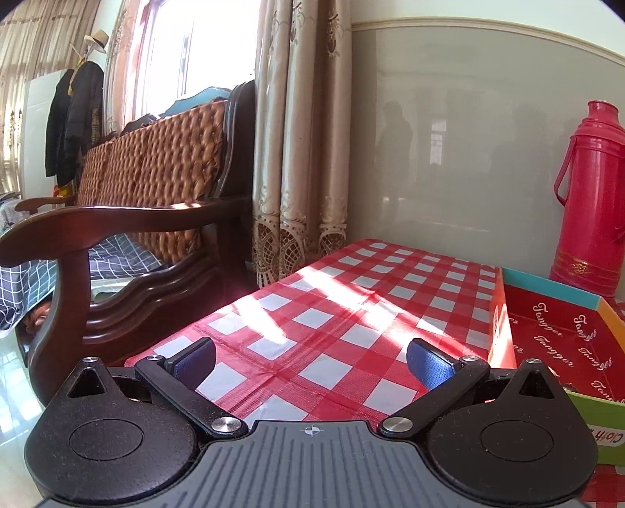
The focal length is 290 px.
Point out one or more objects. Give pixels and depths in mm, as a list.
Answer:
- checked cloth (332,313): 307 mm

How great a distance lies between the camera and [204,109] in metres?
0.688

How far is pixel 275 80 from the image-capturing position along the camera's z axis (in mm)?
520

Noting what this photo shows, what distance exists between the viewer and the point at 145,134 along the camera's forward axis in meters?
0.903

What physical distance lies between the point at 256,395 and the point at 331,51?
65.1cm

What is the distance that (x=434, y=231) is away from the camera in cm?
58.5

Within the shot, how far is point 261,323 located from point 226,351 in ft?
0.177

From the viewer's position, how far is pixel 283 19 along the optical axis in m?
0.469

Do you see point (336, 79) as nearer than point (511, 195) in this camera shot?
No

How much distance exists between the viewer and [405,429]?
0.059 meters

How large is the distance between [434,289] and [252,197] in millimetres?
472

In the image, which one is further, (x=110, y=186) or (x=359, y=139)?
(x=110, y=186)

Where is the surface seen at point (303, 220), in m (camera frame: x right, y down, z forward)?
(-0.017, -0.102, 0.596)

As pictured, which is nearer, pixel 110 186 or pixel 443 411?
pixel 443 411

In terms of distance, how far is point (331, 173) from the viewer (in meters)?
0.598

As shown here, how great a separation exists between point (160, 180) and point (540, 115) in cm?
100.9

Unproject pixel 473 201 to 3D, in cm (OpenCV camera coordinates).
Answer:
(33.1, -14.1, 52.2)

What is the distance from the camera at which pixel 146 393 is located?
79 millimetres
